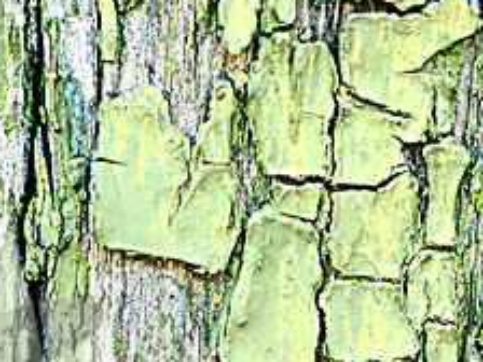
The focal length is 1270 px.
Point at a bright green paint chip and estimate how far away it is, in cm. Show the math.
Location: (164, 182)
Endpoints: (130, 93), (201, 268)
Span in pixels = √((201 − 130)² + (268 − 93)²) = 189 px
Physical span ≈ 2.5 cm
Distance = focal length × physical span ÷ span in pixels = 1270 × 2.5 ÷ 189 = 16.8 cm
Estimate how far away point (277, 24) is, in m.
0.169
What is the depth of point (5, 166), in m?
0.169
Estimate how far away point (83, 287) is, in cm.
17.0
